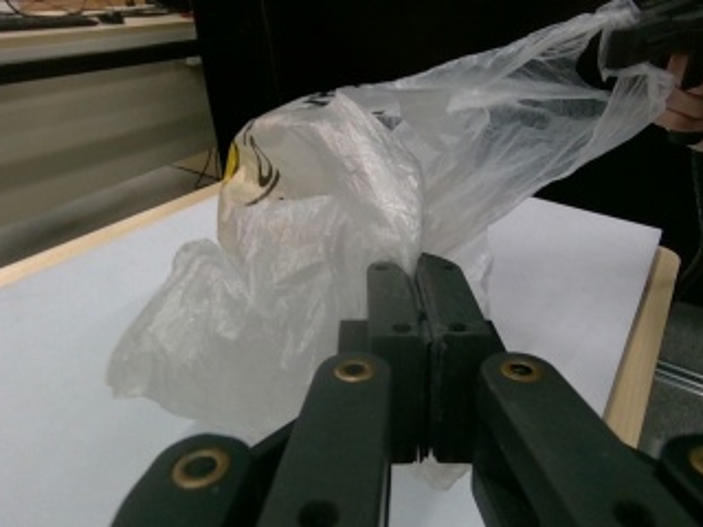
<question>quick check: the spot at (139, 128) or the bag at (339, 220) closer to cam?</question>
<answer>I'd say the bag at (339, 220).</answer>
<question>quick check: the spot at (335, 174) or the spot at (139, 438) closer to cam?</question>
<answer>I'd say the spot at (335, 174).</answer>
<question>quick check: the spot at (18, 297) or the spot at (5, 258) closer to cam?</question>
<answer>I'd say the spot at (18, 297).</answer>
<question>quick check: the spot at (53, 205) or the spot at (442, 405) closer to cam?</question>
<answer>I'd say the spot at (442, 405).</answer>
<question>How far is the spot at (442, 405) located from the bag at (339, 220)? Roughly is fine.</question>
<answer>~0.06 m</answer>
